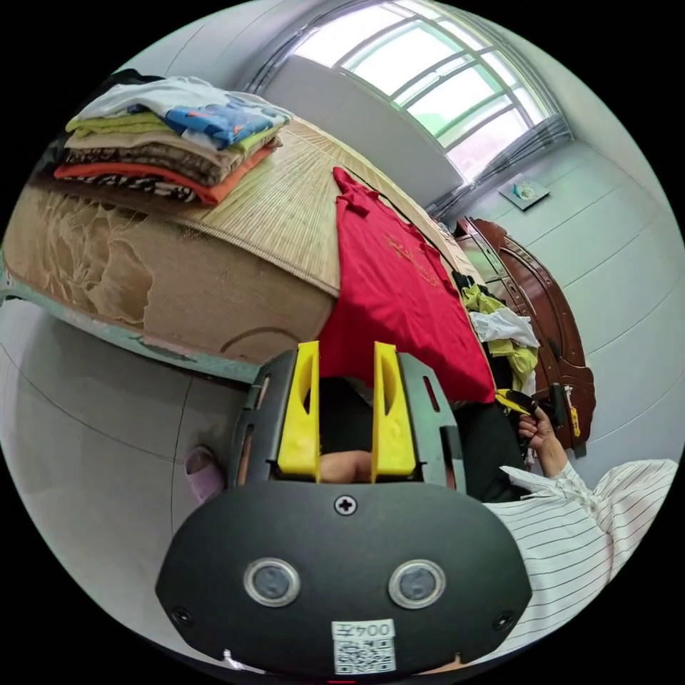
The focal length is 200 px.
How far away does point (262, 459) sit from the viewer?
0.062 m

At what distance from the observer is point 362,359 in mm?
353

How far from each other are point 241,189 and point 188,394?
733 mm

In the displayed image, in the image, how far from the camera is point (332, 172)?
1.944ft

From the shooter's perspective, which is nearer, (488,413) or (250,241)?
(250,241)

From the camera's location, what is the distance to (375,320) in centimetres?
32.1

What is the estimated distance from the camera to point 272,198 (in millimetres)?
287

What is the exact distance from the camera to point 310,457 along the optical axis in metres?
0.064

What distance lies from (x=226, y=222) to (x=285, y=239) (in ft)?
0.288

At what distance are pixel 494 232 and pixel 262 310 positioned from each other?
2.859 meters

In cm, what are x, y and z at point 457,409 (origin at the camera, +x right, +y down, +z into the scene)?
(42.4, 22.8, 66.4)

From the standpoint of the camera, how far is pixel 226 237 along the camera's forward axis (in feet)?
0.640

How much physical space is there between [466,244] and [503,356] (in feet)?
5.973

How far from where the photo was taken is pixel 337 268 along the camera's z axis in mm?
315

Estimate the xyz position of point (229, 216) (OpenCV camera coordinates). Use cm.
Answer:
(-15.5, -17.8, 21.1)

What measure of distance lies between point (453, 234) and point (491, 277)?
106.0 centimetres

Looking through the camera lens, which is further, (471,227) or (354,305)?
(471,227)

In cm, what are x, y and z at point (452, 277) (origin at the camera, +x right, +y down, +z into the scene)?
(65.5, -42.5, 107.4)

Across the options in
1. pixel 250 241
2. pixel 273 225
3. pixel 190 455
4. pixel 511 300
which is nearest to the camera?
pixel 250 241

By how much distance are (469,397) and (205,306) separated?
0.750 metres

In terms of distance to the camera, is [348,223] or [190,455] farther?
[190,455]

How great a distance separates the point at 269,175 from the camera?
32.4cm

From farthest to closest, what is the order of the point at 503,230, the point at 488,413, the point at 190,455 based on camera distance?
1. the point at 503,230
2. the point at 488,413
3. the point at 190,455
